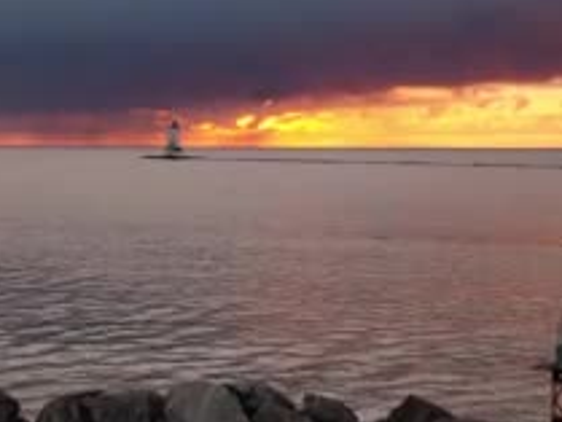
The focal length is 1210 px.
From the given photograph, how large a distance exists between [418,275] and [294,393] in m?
39.6

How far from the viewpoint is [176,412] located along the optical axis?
1113 inches

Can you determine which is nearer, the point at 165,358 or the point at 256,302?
the point at 165,358

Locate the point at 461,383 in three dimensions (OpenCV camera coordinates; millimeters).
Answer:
(6021, 5774, 40943)

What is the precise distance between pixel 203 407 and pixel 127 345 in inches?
779

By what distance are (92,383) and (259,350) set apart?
899 centimetres

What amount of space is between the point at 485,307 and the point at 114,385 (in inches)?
1071

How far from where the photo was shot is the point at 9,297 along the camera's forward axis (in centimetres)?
6156

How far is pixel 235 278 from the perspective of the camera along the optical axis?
74.0 m

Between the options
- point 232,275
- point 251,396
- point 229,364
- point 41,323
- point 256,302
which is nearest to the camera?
point 251,396

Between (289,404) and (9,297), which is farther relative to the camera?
(9,297)

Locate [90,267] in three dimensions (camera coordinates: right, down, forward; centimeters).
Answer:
(-1251, 371, 7871)

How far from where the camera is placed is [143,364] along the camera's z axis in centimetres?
4356

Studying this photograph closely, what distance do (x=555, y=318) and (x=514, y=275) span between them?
69.2 ft

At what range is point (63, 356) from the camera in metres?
44.4

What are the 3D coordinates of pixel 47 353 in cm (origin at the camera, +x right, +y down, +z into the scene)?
(-874, 532, 4492)

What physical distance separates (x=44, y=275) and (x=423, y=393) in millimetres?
38744

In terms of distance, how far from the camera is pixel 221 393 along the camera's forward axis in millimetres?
28163

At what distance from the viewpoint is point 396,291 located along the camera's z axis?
67.8 metres

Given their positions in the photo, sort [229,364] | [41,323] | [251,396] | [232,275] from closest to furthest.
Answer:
[251,396] → [229,364] → [41,323] → [232,275]

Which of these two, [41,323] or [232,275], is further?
[232,275]

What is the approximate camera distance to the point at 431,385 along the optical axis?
133 ft

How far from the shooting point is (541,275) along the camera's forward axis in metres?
79.2
